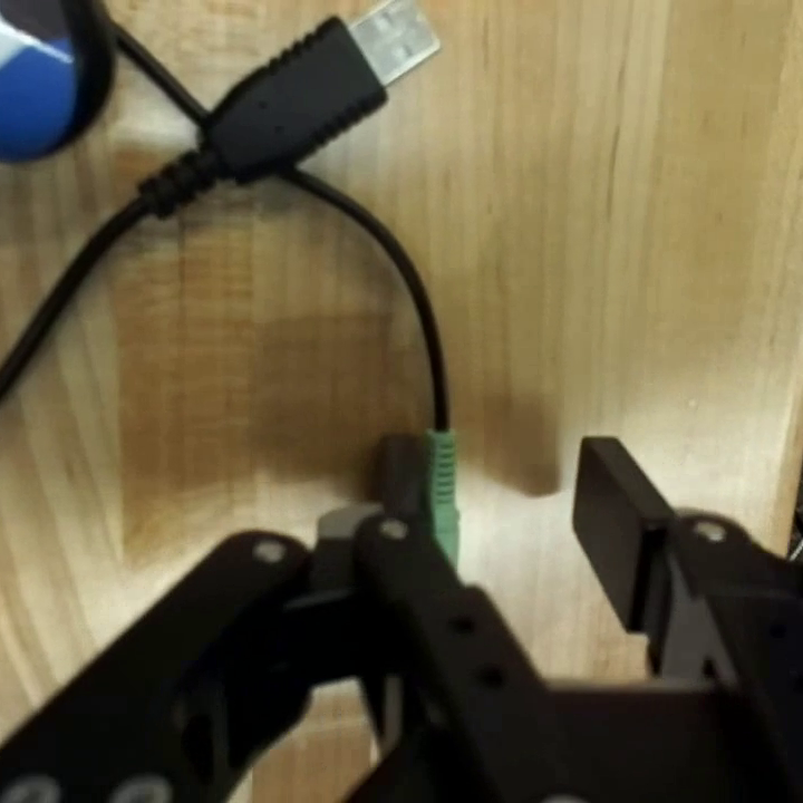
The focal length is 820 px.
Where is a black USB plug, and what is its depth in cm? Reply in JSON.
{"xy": [311, 93], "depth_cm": 13.8}
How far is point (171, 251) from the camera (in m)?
0.154
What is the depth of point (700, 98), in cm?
17.0
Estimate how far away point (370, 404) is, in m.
0.169
